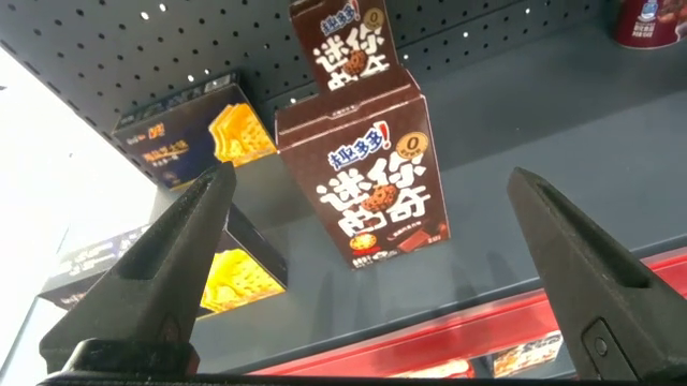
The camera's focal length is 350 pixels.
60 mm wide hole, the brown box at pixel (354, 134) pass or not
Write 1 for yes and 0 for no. 0
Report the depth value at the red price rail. 267 mm.
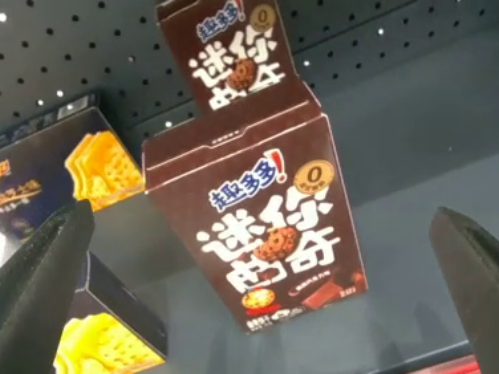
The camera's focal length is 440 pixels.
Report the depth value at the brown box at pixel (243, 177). 205 mm.
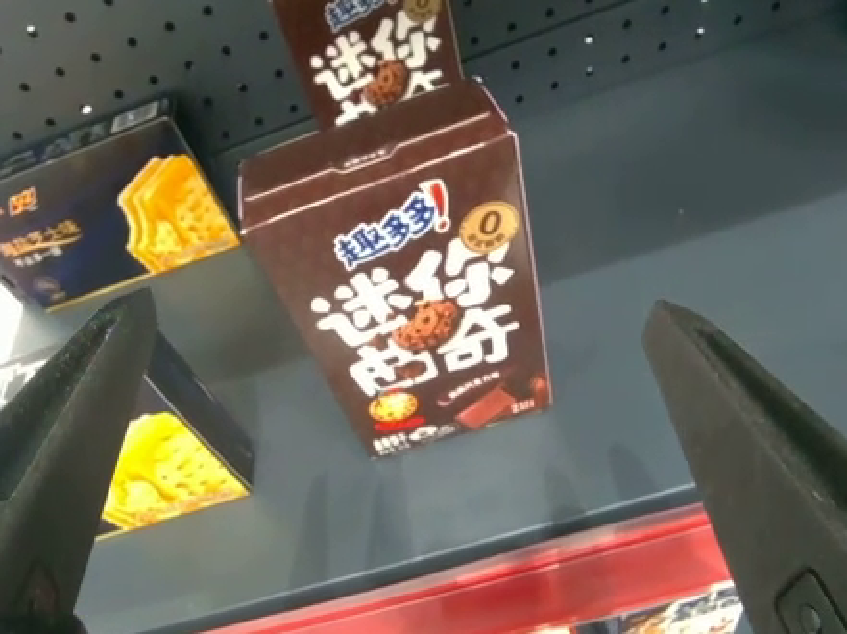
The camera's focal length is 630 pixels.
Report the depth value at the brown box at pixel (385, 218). 202 mm.
